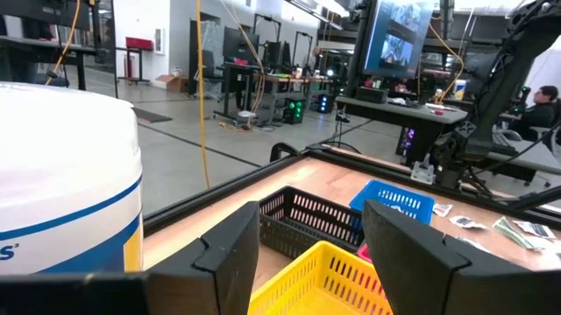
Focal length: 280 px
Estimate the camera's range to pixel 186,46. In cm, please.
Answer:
526.8
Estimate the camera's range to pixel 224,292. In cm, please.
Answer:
6.4
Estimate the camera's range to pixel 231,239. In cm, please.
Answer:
7.3
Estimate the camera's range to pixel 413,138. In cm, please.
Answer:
109.7
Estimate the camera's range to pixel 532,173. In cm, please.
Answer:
89.0
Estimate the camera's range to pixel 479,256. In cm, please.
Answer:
6.2
